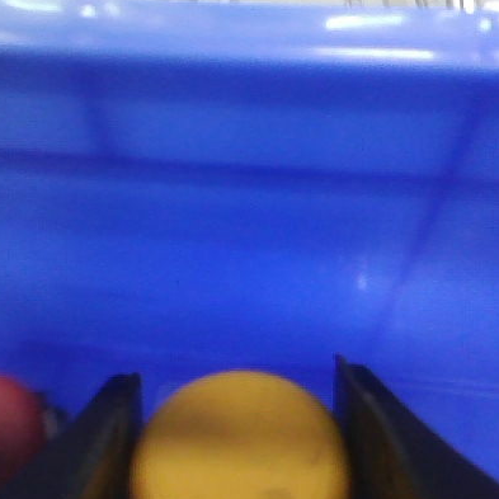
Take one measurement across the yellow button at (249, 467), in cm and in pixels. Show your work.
Actual size ≈ 3.3 cm
Edges: (132, 467), (348, 467)
Size in pixels = 348 - 132 = 216 px
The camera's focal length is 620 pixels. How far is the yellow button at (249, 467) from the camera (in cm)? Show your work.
Distance = focal length × actual size / size in pixels = 620 × 3.3 / 216 = 9.5 cm
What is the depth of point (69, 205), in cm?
15.3
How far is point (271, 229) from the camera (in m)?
0.153
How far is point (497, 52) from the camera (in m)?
0.112
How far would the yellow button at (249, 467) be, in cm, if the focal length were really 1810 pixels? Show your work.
Distance = focal length × actual size / size in pixels = 1810 × 3.3 / 216 = 27.7 cm
